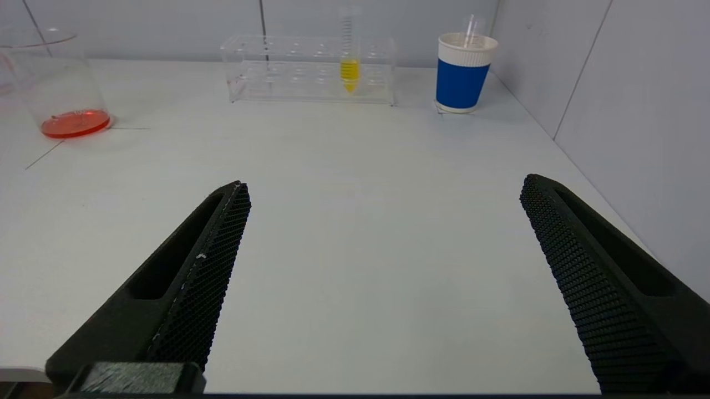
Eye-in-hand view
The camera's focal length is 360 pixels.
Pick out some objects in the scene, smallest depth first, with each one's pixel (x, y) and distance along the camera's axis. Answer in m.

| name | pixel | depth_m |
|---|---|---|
| clear plastic cup | [49, 68] | 0.377 |
| blue paper cup | [462, 71] | 0.462 |
| test tube with yellow liquid | [350, 60] | 0.500 |
| clear test tube rack | [258, 67] | 0.542 |
| clear plastic tube | [473, 30] | 0.635 |

